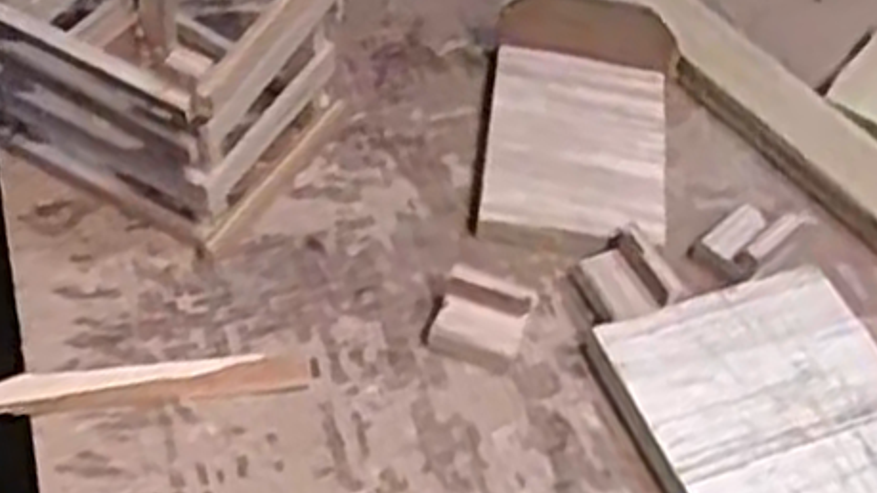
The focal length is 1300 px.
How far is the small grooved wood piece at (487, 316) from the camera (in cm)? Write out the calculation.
Opposite edges: (436, 308), (523, 339)
True size ≈ 4.1 cm
Size in pixels = √((523 - 436)² + (339 - 308)²) = 92 px
Distance = focal length · true size / size in pixels = 1300 · 4.1 / 92 = 57.9 cm
